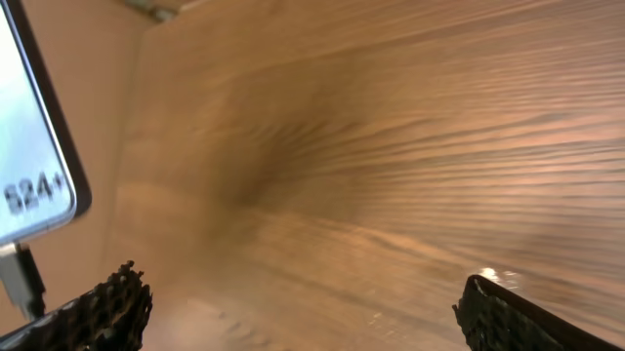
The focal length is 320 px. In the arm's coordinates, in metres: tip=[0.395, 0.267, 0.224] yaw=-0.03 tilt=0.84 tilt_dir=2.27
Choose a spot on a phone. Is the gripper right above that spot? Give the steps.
Phone: at (44, 185)
Where the gripper would land: (467, 247)
Offset right in the image: about -0.084 m
Offset up in the image: about 0.032 m
Image right, in the arm's axes = (cos(yaw), sin(yaw)) = (cos(-0.03), sin(-0.03)) = (1.000, -0.030)
Image up, in the arm's axes = (-sin(yaw), cos(yaw)) = (0.030, 1.000)
Move = offset right * image right + offset up * image up = -0.084 * (1.000, -0.030) + 0.032 * (0.030, 1.000) = (-0.083, 0.035) m
New position = tip + move = (0.395, 0.267) + (-0.083, 0.035) = (0.312, 0.302) m
Distance to move = sqrt((-0.083)^2 + 0.035^2) = 0.090 m
Lined up (within 0.02 m)? 0.090 >= 0.02, so no
